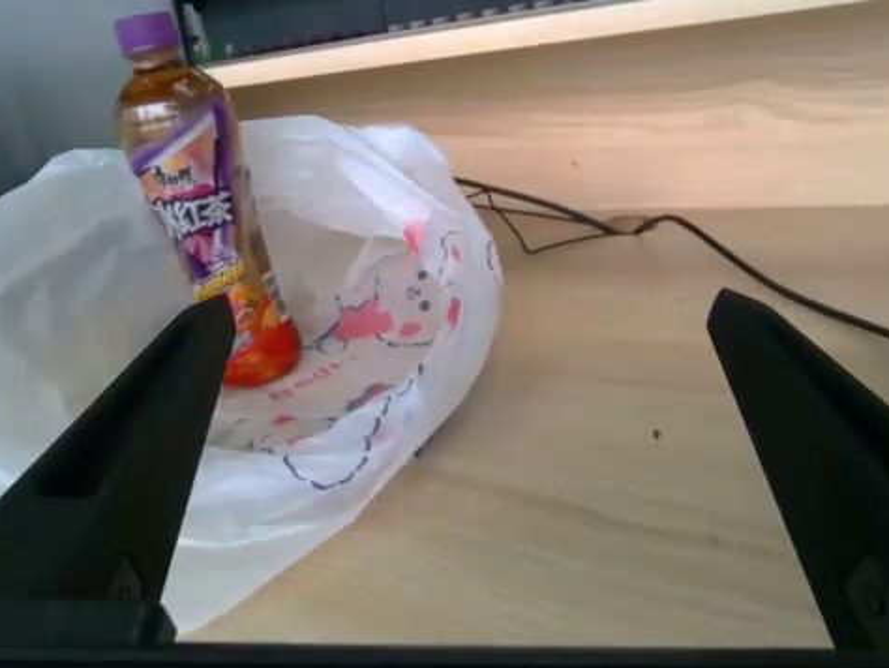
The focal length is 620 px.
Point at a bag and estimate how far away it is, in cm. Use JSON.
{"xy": [2, 357], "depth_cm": 33.7}
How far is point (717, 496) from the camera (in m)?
0.269
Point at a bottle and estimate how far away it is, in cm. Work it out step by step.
Location: (197, 207)
Opposite edges: (158, 213), (247, 184)
Size in the image = √((247 - 158)² + (213 - 184)²) = 94 px
Physical size ≈ 5.4 cm
Depth = focal length · physical size / size in the image = 620 · 5.4 / 94 = 35.6 cm
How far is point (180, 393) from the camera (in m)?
0.096
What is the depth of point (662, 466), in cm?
29.0
